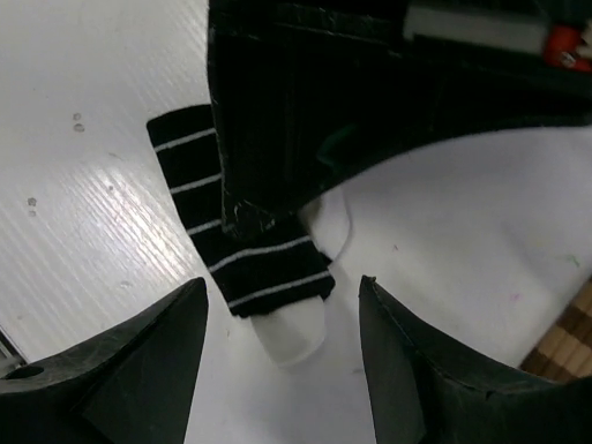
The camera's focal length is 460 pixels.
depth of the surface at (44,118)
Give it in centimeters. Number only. 20.1
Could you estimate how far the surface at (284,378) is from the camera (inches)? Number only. 7.7
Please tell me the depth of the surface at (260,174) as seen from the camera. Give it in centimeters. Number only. 14.9
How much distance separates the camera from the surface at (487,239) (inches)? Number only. 7.8
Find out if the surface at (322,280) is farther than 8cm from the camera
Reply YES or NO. YES
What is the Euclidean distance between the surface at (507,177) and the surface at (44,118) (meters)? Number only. 0.207
